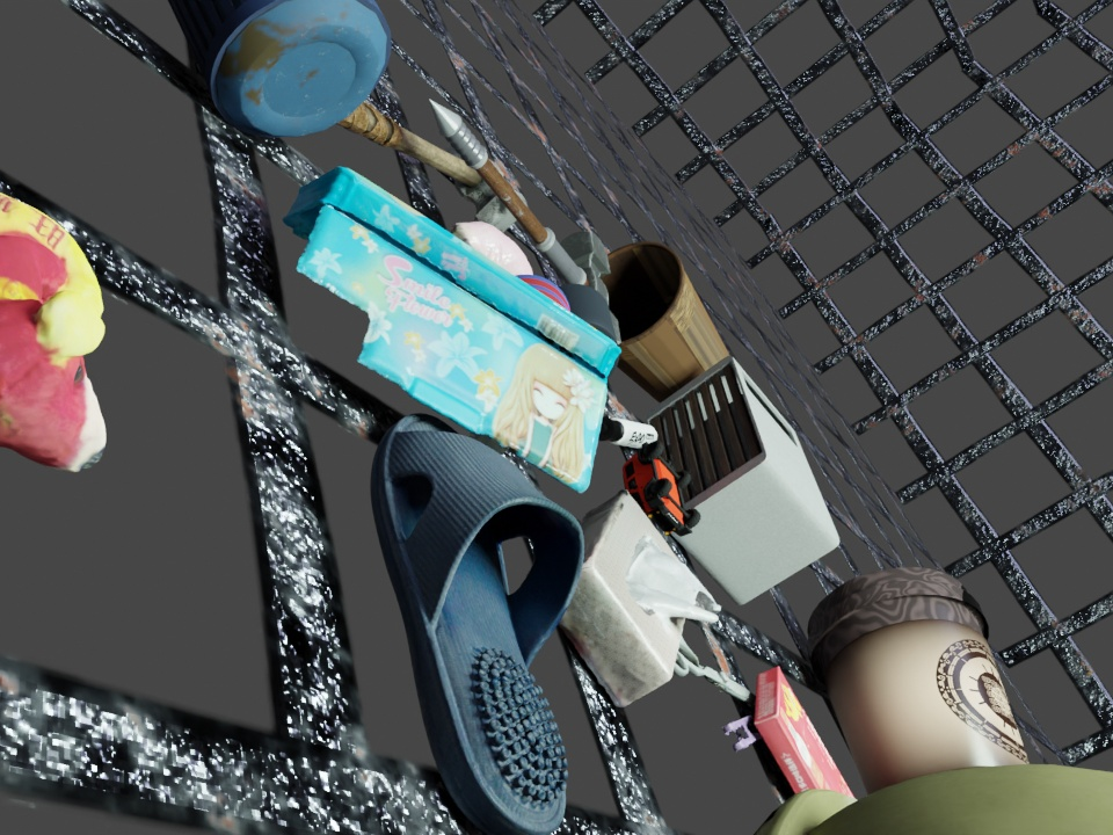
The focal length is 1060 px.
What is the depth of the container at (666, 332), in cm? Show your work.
Edges: (615, 249), (686, 383)
True size parallel to the image plane ≈ 16.9 cm
Apparent size = √((686 − 615)² + (383 − 249)²) = 152 px
Depth = focal length × true size ÷ apparent size = 1060 × 16.9 ÷ 152 = 117.9 cm
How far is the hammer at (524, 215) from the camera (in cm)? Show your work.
Edges: (431, 101), (618, 342)
True size parallel to the image plane ≈ 29.1 cm
Apparent size = √((618 − 431)² + (342 − 101)²) = 305 px
Depth = focal length × true size ÷ apparent size = 1060 × 29.1 ÷ 305 = 101.1 cm
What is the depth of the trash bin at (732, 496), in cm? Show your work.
Edges: (674, 392), (789, 578)
True size parallel to the image plane ≈ 21.8 cm
Apparent size = √((789 − 674)² + (578 − 392)²) = 219 px
Depth = focal length × true size ÷ apparent size = 1060 × 21.8 ÷ 219 = 105.5 cm
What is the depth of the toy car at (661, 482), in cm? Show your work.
Edges: (634, 451), (688, 533)
True size parallel to the image plane ≈ 8.6 cm
Apparent size = √((688 − 634)² + (533 − 451)²) = 98 px
Depth = focal length × true size ÷ apparent size = 1060 × 8.6 ÷ 98 = 93.0 cm
